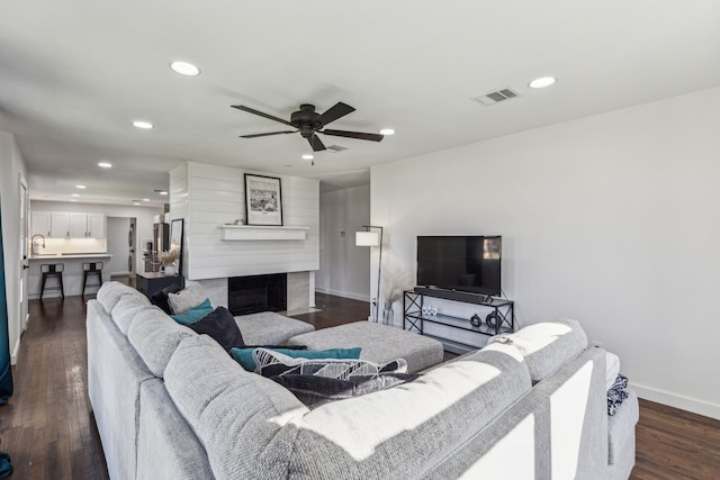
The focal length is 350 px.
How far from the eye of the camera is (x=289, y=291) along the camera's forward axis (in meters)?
6.40

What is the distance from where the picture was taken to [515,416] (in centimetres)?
106

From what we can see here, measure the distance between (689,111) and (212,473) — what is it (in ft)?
12.8

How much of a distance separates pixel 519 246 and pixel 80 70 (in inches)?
161

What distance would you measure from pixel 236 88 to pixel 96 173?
4729mm

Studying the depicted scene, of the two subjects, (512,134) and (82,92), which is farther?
(512,134)

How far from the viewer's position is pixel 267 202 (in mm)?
5859

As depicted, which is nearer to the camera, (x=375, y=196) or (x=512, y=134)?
(x=512, y=134)

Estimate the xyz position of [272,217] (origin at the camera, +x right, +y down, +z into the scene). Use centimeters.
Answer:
(-146, -38, 590)

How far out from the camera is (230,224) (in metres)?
5.40

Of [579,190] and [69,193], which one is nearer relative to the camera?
[579,190]

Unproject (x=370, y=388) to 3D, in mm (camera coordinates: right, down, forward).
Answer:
(34, 475, 1123)

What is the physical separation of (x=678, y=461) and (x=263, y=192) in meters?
5.55

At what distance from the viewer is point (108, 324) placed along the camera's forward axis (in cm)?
213

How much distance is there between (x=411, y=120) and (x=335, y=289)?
545 centimetres

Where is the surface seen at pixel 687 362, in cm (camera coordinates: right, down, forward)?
(262, 98, 280)

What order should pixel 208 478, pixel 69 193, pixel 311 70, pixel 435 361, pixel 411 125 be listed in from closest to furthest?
1. pixel 208 478
2. pixel 311 70
3. pixel 435 361
4. pixel 411 125
5. pixel 69 193

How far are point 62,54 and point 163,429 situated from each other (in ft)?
7.91

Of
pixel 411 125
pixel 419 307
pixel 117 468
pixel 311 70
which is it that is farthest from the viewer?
pixel 419 307

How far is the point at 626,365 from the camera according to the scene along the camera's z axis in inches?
122

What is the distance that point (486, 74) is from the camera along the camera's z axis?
2.44m

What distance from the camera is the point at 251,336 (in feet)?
9.94

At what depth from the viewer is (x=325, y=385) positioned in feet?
3.58
